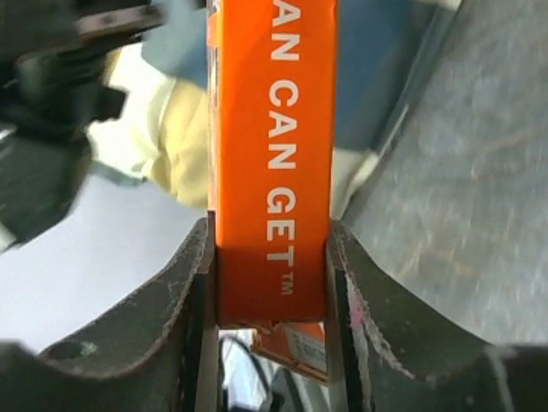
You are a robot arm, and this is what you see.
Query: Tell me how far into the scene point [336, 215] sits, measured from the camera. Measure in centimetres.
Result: 64.0cm.
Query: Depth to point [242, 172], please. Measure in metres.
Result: 0.120m.
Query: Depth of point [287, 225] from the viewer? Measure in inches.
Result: 4.9in.
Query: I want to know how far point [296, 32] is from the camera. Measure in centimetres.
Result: 11.3cm.
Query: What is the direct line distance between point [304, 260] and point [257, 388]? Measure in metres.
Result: 0.618m.
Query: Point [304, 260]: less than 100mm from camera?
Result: Nope.
